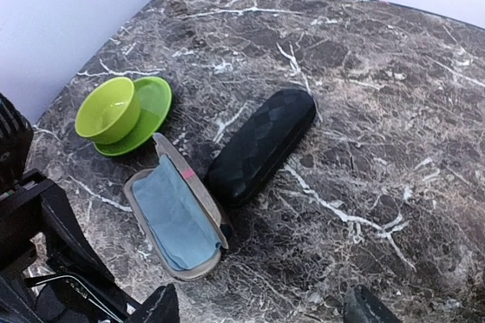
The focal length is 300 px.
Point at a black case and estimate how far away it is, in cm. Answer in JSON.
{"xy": [269, 136], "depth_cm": 31.1}
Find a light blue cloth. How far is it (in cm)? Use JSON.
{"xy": [186, 237], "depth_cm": 30.0}
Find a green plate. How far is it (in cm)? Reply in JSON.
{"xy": [153, 89], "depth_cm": 44.6}
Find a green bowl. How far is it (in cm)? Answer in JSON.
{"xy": [108, 113], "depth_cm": 43.8}
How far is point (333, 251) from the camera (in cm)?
26.8
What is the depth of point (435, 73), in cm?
34.2
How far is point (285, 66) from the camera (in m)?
0.414
